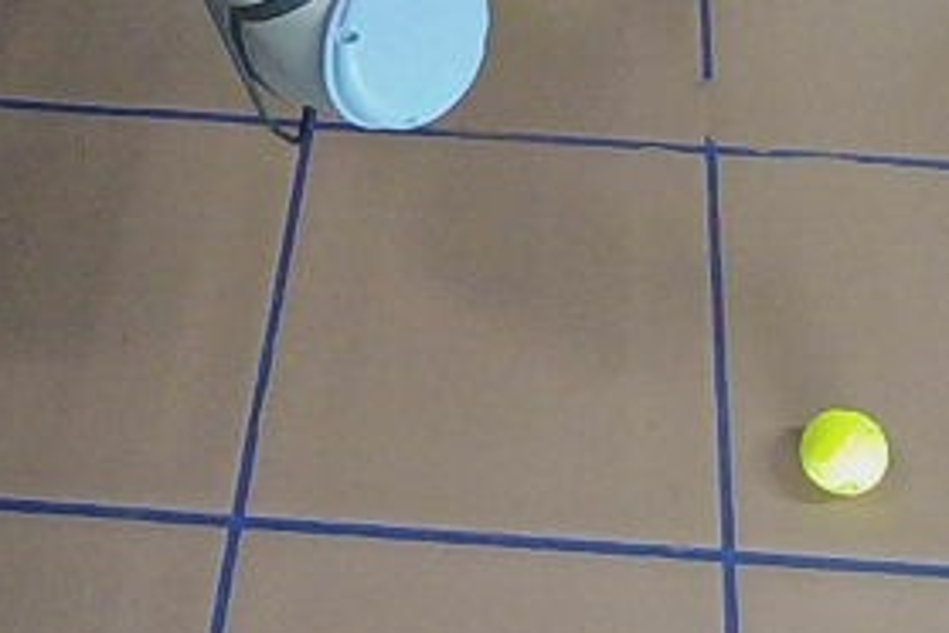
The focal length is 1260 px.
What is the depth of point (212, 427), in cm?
107.3
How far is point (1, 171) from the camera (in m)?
1.222
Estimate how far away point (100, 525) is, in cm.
102.1
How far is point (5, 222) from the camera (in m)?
1.188
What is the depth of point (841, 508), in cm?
102.9
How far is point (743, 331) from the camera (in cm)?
112.5
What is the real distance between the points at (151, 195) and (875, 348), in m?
0.686
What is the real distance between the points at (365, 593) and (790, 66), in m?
0.681
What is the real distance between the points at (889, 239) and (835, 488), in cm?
27.3
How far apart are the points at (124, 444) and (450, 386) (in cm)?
28.0
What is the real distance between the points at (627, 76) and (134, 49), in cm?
51.5
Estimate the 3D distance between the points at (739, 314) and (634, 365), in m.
0.112
